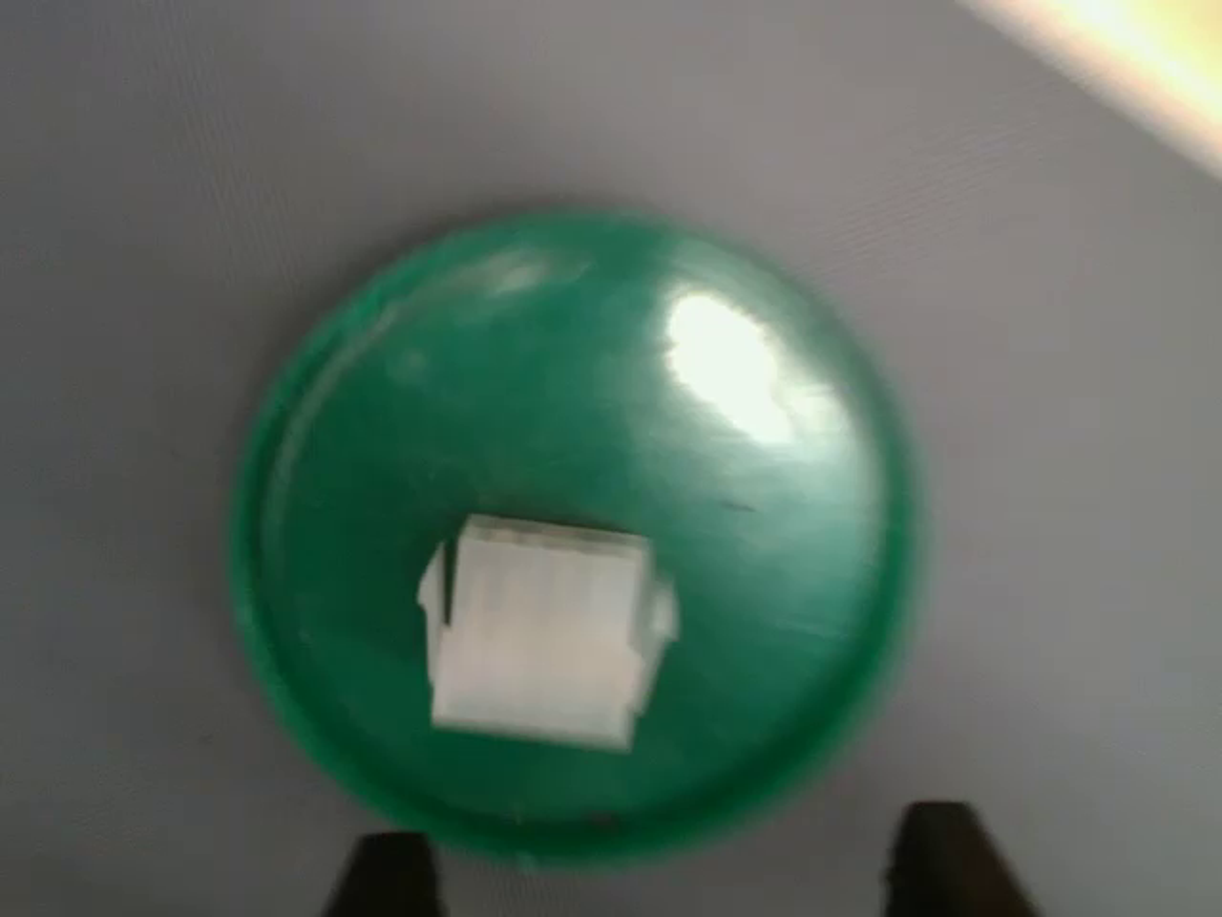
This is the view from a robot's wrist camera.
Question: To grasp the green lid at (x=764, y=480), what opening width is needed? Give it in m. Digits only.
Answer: 0.097

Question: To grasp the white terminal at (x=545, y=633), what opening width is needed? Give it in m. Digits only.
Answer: 0.033

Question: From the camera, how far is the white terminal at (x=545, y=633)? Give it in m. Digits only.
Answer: 0.155

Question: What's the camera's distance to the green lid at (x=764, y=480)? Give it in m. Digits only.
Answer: 0.166

